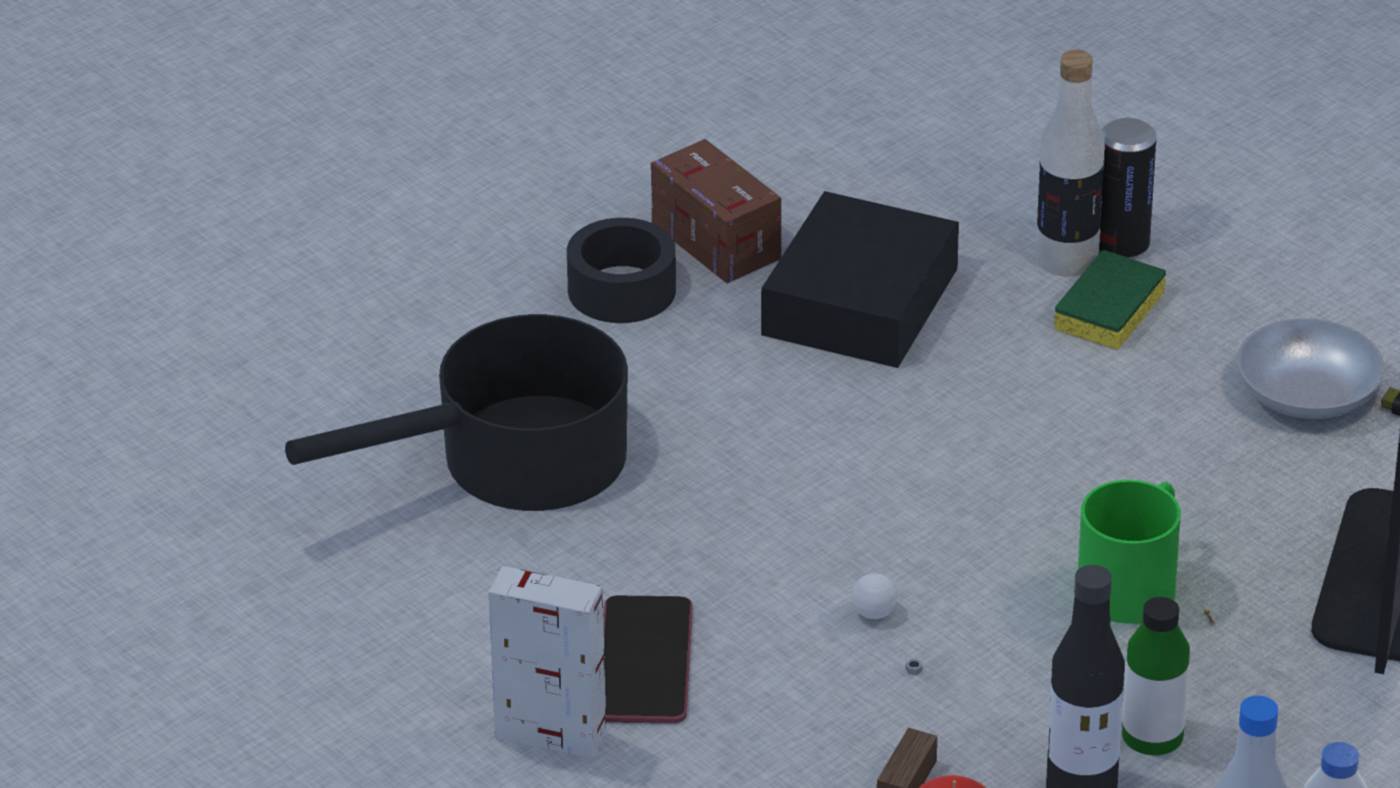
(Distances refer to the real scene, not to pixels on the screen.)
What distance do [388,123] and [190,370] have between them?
0.429 metres

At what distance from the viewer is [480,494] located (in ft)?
14.481

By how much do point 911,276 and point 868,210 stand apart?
111 millimetres

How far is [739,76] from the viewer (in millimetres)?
4940

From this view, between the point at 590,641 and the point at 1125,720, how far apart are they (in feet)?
1.517

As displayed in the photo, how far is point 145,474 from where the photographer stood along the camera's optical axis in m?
4.451

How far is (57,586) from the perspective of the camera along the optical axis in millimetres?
4329

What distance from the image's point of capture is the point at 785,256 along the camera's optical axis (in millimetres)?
4606

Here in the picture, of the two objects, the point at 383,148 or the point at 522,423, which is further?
the point at 383,148

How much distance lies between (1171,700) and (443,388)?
2.407 ft

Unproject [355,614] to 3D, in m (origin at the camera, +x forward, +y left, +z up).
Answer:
(4.297, 0.302, -0.193)

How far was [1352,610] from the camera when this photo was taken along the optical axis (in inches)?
168.36

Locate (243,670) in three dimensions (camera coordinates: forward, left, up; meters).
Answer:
(4.240, 0.395, -0.239)

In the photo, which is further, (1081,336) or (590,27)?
(590,27)

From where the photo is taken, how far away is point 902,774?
13.412ft

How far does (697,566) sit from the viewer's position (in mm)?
4344

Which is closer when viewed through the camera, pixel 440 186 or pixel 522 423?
pixel 522 423
